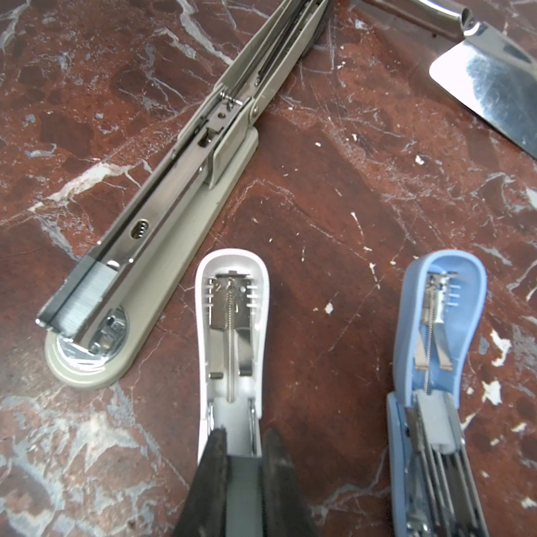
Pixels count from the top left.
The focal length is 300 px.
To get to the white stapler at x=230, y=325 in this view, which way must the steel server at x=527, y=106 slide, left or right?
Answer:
left
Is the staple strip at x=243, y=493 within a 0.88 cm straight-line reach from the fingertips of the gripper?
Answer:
nope
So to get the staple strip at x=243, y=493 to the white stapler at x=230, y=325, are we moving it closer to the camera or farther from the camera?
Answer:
farther
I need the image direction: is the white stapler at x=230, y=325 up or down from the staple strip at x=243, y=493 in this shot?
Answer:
up
